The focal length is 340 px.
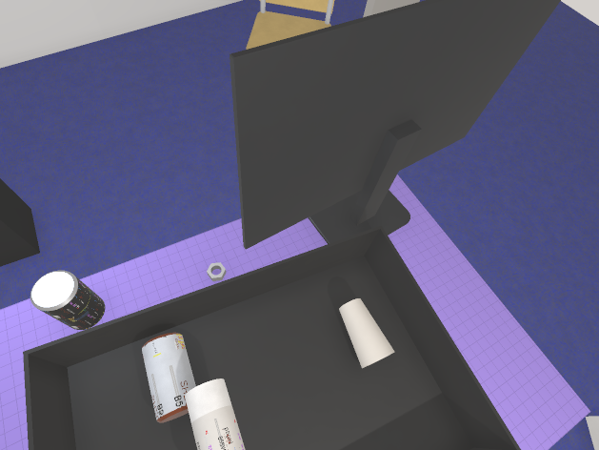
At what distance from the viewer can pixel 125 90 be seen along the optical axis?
2.212 metres

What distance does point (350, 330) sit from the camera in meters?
0.624

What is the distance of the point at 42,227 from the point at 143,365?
1.467 m

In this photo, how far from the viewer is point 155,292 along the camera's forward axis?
0.668m

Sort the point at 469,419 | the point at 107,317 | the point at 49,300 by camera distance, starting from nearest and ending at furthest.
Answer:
the point at 49,300
the point at 469,419
the point at 107,317

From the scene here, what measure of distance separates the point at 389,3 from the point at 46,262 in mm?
1785

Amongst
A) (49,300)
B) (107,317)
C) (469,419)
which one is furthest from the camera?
(107,317)

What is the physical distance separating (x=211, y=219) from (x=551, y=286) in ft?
5.959

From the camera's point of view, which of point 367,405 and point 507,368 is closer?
point 367,405

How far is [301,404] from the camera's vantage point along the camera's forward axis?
592 mm

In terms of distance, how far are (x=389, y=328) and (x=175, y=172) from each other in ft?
5.245

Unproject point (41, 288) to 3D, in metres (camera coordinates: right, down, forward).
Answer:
(-0.397, 0.097, 0.530)

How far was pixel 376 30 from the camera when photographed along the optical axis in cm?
37.2

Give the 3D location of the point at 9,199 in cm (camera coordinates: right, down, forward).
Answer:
(-126.9, -11.0, 151.2)

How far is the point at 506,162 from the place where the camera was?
7.361 feet

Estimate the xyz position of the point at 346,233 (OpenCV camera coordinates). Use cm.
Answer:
(10.5, 1.8, 77.1)

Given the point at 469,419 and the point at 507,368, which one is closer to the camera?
the point at 469,419

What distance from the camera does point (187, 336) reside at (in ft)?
2.066

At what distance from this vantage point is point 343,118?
46.6 centimetres

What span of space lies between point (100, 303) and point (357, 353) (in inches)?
18.50

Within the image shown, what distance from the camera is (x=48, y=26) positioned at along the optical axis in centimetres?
219.4

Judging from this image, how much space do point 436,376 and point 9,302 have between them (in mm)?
1717

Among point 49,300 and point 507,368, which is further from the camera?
point 507,368
